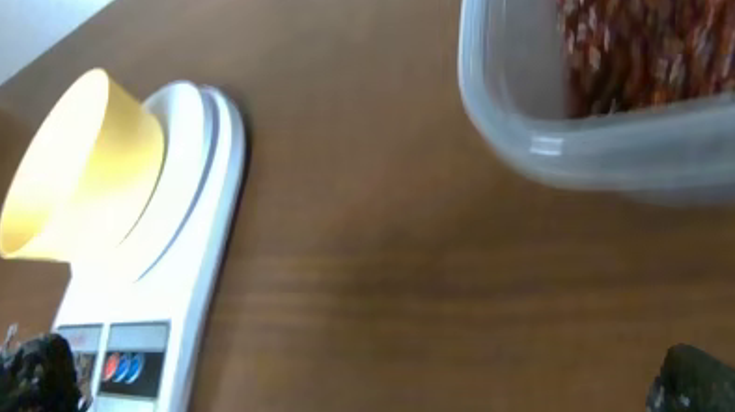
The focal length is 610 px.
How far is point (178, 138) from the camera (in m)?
0.359
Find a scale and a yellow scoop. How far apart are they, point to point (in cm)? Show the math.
Scale: pixel (129, 319), depth ≈ 33.8 cm
Yellow scoop: pixel (88, 170), depth ≈ 31.2 cm
Gap in the image plane ≈ 8.5 cm
Depth gap = 33.8 - 31.2 = 2.6 cm
Straight-line distance = sqrt(gap in the image plane^2 + depth gap^2) = sqrt(8.5^2 + 2.6^2) = 8.9 cm
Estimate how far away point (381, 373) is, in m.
0.235
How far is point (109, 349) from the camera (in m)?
0.341
